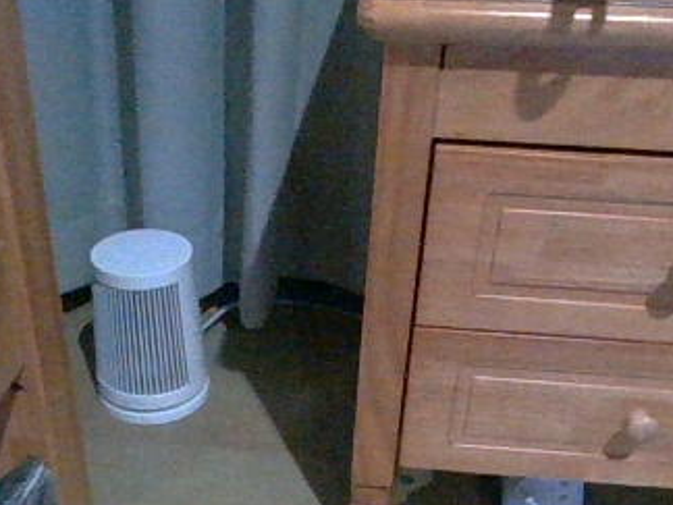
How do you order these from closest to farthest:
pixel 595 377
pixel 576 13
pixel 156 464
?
pixel 576 13
pixel 595 377
pixel 156 464

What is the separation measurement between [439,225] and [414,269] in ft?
0.115

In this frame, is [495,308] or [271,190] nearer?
[495,308]

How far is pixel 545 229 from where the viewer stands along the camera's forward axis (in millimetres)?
583

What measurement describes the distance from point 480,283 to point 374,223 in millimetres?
93

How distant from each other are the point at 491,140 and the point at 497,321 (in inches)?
5.55

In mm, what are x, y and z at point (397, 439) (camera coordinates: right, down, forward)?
(51, 158, 690)

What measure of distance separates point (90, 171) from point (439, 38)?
578 mm

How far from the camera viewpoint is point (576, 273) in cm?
59.7

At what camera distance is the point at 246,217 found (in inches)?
37.75

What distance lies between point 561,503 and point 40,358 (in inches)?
19.59

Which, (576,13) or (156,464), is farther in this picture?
(156,464)

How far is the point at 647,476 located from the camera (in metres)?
0.687

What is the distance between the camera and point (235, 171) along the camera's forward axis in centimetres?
96.8

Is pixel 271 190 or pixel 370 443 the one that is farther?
pixel 271 190

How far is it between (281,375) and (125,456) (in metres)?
0.219

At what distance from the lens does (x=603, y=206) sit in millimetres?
572

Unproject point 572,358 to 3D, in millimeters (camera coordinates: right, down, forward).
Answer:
(179, 81, 633)

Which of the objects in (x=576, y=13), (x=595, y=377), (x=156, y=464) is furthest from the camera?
(x=156, y=464)

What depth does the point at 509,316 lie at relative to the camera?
620 millimetres

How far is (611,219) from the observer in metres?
0.576

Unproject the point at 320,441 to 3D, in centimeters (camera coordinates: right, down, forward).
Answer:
(-1.7, 20.5, 88.4)

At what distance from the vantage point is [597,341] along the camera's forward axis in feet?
2.043
